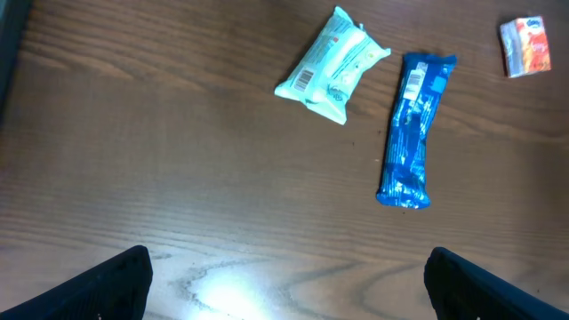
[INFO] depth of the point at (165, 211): 0.308 m
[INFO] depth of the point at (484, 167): 0.395 m
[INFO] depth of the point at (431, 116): 0.346 m
